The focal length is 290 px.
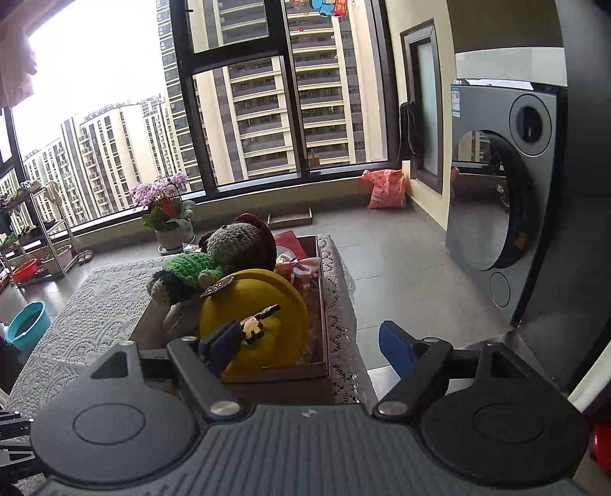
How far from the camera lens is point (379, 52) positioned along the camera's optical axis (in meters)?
1.515

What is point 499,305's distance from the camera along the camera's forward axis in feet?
2.930

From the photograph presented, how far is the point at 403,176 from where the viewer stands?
1.801m

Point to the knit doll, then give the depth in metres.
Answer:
(214,260), 0.254 metres

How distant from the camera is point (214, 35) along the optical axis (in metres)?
1.363

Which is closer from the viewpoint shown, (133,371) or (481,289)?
(133,371)

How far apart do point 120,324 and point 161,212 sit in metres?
1.471

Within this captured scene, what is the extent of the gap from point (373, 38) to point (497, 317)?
1.825 m

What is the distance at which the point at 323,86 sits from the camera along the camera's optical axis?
5.420ft

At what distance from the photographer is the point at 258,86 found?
161.2 cm

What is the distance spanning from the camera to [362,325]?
1.036 metres

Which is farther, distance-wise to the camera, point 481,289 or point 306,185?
point 306,185

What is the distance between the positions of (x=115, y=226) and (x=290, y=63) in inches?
70.23

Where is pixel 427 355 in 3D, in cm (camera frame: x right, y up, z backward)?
(4.1, -3.4, -8.8)

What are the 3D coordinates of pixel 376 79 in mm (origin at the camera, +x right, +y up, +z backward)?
(471, 1220, -1648)

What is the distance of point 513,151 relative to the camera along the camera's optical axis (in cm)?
65.7

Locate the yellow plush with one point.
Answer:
(264, 317)

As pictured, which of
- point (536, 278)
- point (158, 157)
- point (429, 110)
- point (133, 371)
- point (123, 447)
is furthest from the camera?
point (158, 157)

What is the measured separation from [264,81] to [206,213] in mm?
1009
